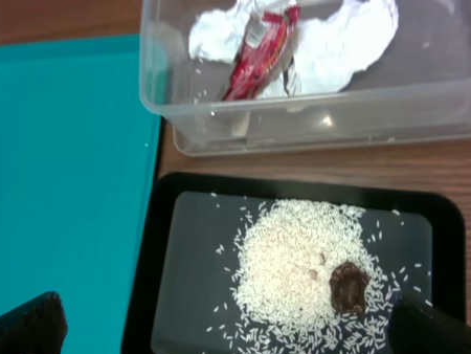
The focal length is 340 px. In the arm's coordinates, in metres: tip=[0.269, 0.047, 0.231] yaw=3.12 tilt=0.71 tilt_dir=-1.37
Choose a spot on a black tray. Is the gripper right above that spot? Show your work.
Black tray: pixel (192, 225)
Spot straight below the gripper: (273, 288)
Error right in the image ≈ -0.082 m
Error up in the image ≈ 0.061 m
Image right, in the arm's axes = (cos(yaw), sin(yaw)) = (cos(3.12), sin(3.12)) = (-1.000, 0.022)
Image up, in the arm's axes = (-sin(yaw), cos(yaw)) = (-0.022, -1.000)
Move = error right · image right + error up · image up = -0.082 · (-1.000, 0.022) + 0.061 · (-0.022, -1.000) = (0.081, -0.063) m
New position = tip + move = (0.269, 0.047) + (0.081, -0.063) = (0.350, -0.016) m
Distance to move = √(0.081² + (-0.063)²) = 0.103 m
Lined up (within 0.02 m)? 0.103 ≥ 0.02, so no
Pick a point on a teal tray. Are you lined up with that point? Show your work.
Teal tray: pixel (31, 219)
Spot straight below the gripper: (273, 288)
Error right in the image ≈ -0.278 m
Error up in the image ≈ 0.073 m
Image right, in the arm's axes = (cos(yaw), sin(yaw)) = (cos(3.12), sin(3.12)) = (-1.000, 0.022)
Image up, in the arm's axes = (-sin(yaw), cos(yaw)) = (-0.022, -1.000)
Move = error right · image right + error up · image up = -0.278 · (-1.000, 0.022) + 0.073 · (-0.022, -1.000) = (0.276, -0.079) m
New position = tip + move = (0.269, 0.047) + (0.276, -0.079) = (0.545, -0.032) m
Distance to move = √(0.276² + (-0.079)²) = 0.287 m
Lined up (within 0.02 m)? 0.287 ≥ 0.02, so no
